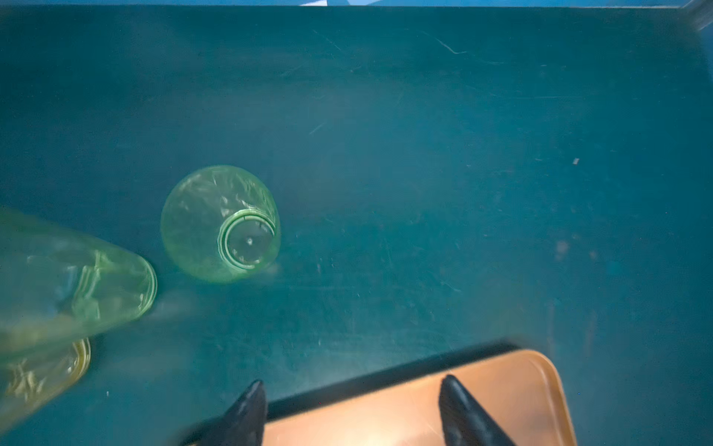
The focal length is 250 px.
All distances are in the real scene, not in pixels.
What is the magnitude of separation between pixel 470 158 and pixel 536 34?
19.0 cm

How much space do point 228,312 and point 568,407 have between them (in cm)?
35.7

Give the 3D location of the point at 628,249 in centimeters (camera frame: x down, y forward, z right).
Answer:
(0.4, 29.4, 32.8)

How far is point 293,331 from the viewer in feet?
0.772

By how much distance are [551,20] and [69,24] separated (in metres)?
0.541

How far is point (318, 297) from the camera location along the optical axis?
0.242 m

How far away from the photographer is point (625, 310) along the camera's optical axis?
284 millimetres

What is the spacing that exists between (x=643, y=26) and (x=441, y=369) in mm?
505

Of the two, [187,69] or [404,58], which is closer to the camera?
[187,69]

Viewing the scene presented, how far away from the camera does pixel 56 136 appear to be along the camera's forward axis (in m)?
0.230

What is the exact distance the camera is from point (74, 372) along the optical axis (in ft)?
0.649

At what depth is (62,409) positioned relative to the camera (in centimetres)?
20.4

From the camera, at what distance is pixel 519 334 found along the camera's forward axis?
0.264m

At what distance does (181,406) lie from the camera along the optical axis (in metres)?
0.216

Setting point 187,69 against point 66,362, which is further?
point 187,69

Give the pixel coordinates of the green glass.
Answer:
(220, 223)

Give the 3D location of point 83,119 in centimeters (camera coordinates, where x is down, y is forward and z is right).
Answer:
(-11.1, 23.4, -25.2)

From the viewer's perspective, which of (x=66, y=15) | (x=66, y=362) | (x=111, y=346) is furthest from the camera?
(x=66, y=15)
